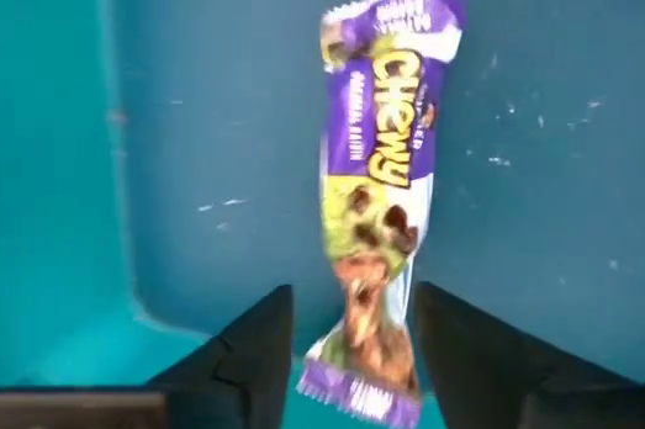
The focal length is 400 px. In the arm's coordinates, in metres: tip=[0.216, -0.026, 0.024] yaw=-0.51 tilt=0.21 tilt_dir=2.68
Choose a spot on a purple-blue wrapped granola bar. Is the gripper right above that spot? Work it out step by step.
Purple-blue wrapped granola bar: at (371, 185)
Going straight down, the gripper lands at: (352, 288)
Offset right in the picture ≈ 0.004 m
Offset up in the picture ≈ 0.028 m
Picture right, in the arm's axes = (cos(yaw), sin(yaw)) = (cos(-0.51), sin(-0.51)) = (0.873, -0.488)
Picture up, in the arm's axes = (-sin(yaw), cos(yaw)) = (0.488, 0.873)
Move = offset right · picture right + offset up · picture up = 0.004 · (0.873, -0.488) + 0.028 · (0.488, 0.873) = (0.017, 0.022) m
Target = tip + move = (0.216, -0.026) + (0.017, 0.022) = (0.233, -0.004) m
Length of the move = √(0.017² + 0.022²) = 0.028 m
Lined up (within 0.02 m)? 0.028 ≥ 0.02, so no
